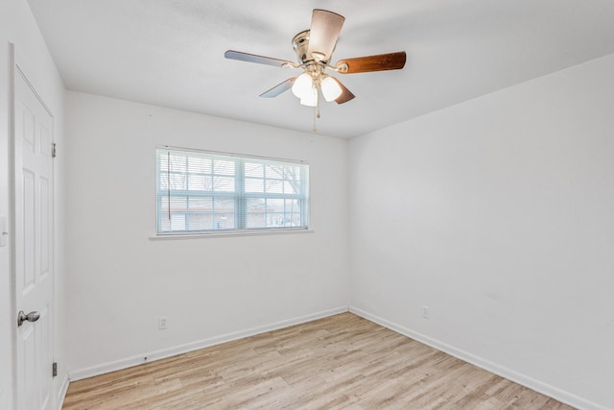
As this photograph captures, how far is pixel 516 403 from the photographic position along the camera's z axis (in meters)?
2.17

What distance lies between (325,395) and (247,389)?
627 mm

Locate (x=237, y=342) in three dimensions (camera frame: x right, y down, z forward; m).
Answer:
(-0.75, 1.48, 3.21)

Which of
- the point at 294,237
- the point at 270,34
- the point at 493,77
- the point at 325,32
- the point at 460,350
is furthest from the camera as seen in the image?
the point at 294,237

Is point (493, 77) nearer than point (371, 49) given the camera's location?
No

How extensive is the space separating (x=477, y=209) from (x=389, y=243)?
1.13 m

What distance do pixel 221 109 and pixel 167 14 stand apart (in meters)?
1.44

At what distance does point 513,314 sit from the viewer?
97.6 inches

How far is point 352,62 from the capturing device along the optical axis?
5.36 feet

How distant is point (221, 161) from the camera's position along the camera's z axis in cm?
327

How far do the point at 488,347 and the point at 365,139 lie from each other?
264 cm

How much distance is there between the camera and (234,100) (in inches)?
108

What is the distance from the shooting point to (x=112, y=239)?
2660mm

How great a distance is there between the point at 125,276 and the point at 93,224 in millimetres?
535

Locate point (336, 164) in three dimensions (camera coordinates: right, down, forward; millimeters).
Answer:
(408, -562, 4141)

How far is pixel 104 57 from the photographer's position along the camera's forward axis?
6.49 feet

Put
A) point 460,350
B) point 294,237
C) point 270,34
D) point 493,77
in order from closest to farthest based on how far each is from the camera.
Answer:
point 270,34 < point 493,77 < point 460,350 < point 294,237

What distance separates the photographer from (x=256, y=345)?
3.14 metres

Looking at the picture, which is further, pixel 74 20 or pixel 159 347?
pixel 159 347

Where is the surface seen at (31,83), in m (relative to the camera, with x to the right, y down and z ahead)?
(-1.41, -0.62, 1.51)

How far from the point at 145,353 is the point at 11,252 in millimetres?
1948

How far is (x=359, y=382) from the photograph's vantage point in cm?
246

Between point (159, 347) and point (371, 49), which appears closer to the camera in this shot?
point (371, 49)
